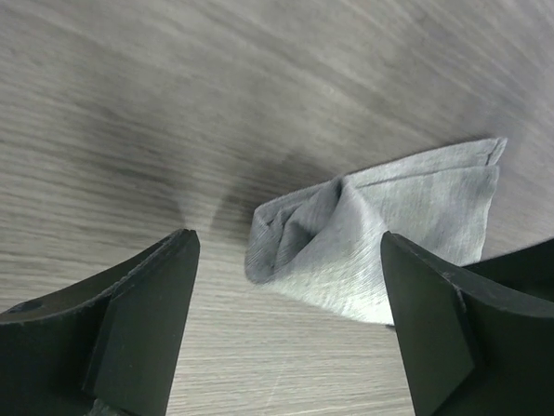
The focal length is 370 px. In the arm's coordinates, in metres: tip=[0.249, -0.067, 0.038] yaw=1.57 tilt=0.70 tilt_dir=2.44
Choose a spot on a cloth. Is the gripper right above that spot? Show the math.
Cloth: at (316, 235)
Going straight down, the gripper lands at: (261, 216)
Offset right in the picture: about 0.023 m
Offset up in the picture: about -0.010 m
Picture right, in the arm's axes = (cos(yaw), sin(yaw)) = (cos(1.57), sin(1.57)) = (0.001, 1.000)
Picture up, in the arm's axes = (-sin(yaw), cos(yaw)) = (-1.000, 0.001)
Move = offset right * picture right + offset up * picture up = 0.023 * (0.001, 1.000) + (-0.010) * (-1.000, 0.001) = (0.010, 0.023) m
New position = tip + move = (0.249, -0.067) + (0.010, 0.023) = (0.259, -0.044) m
Distance to move = sqrt(0.010^2 + 0.023^2) = 0.025 m
Lined up (within 0.02 m)? 0.025 >= 0.02, so no
